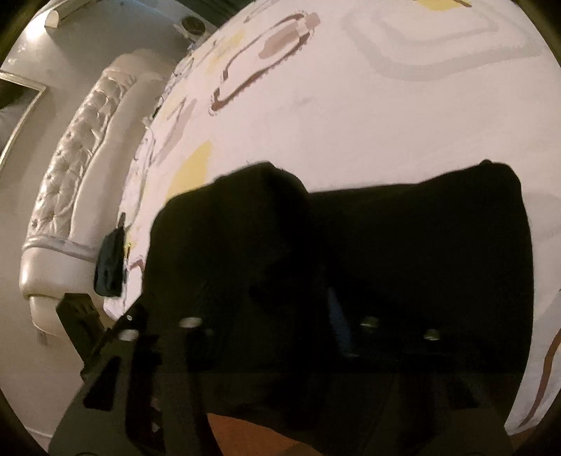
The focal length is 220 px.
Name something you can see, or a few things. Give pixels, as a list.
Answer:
- padded headboard (70, 158)

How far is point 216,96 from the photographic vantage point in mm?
387

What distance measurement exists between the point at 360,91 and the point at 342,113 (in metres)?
0.031

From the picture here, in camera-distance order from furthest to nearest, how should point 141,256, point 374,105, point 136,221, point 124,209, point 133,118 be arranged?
point 133,118
point 124,209
point 136,221
point 141,256
point 374,105

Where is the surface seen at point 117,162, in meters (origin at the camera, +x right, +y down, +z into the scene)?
(-0.892, -0.347, 0.886)

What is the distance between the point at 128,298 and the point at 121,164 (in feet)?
2.645

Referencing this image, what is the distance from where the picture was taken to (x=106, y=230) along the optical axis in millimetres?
791

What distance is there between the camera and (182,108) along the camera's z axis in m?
0.572

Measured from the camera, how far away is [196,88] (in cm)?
54.5

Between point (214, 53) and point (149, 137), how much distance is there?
1.693 ft

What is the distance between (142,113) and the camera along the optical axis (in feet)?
3.304

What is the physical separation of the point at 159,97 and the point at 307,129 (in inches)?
57.41

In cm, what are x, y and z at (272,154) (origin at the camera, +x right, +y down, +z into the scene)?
(-0.8, -7.3, 21.2)

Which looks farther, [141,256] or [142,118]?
[142,118]

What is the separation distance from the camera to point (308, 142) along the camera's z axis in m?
0.184

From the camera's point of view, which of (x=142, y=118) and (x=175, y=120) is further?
(x=142, y=118)

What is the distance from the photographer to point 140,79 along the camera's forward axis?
1009 mm

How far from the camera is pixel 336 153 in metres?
0.161
